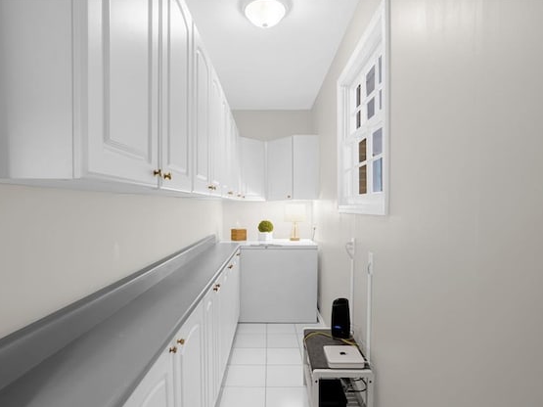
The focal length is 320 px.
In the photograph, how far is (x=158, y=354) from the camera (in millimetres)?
934

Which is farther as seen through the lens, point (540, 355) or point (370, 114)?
point (370, 114)

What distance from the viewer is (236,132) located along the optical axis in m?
3.52

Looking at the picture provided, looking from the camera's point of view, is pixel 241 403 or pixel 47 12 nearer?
pixel 47 12

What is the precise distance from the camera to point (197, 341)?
1457mm

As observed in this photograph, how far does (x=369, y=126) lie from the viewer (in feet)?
6.92

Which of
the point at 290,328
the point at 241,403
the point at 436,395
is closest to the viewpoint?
the point at 436,395

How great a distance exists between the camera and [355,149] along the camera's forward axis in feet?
8.61

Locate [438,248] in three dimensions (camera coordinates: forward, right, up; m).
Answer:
(1.17, 0.60, -0.16)

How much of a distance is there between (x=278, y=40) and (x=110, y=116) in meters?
2.23

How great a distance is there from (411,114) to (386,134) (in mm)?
251

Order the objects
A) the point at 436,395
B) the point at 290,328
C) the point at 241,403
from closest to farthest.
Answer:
1. the point at 436,395
2. the point at 241,403
3. the point at 290,328

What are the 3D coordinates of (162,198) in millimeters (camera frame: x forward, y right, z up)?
(2052, -711, 36)

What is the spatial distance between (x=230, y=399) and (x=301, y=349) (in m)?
0.96

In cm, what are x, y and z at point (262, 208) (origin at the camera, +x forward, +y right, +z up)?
(441, -13, -7)

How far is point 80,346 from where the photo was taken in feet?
3.17

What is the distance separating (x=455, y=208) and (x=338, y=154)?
71.2 inches

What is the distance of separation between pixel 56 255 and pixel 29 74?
0.59 metres

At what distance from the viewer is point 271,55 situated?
2.88 metres

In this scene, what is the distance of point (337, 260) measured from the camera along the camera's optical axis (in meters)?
2.84

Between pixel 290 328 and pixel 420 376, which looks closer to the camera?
pixel 420 376

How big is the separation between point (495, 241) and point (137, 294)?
4.70ft

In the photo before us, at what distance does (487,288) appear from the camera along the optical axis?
36.4 inches
